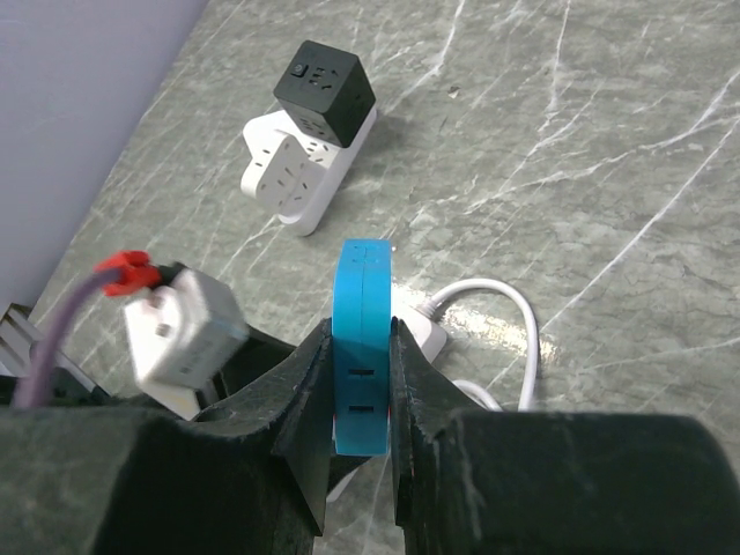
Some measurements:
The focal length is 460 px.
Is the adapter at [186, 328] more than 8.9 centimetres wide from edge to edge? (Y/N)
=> N
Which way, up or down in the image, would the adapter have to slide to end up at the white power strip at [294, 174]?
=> up
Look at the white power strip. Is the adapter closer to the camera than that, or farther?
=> closer
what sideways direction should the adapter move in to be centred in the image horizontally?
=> right
